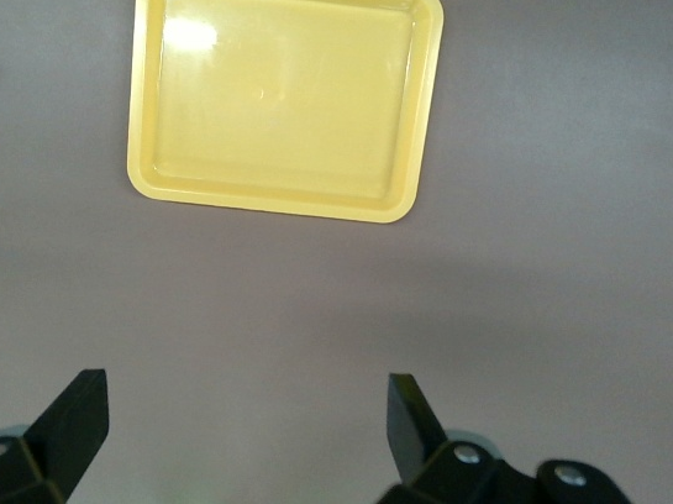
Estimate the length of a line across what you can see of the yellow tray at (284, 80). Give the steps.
Actual size ≈ 33.5 cm
Edges: (132, 73), (429, 106)
Size in pixels = √((429 - 132)² + (106 - 73)²) = 299 px
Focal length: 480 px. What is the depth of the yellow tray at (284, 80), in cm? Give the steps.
Depth = focal length · actual size / size in pixels = 480 · 33.5 / 299 = 53.8 cm
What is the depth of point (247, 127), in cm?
56.4
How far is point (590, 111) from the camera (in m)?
0.564
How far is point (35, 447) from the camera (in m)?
0.113
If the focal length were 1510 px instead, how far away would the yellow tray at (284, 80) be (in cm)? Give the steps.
Depth = focal length · actual size / size in pixels = 1510 · 33.5 / 299 = 169.2 cm
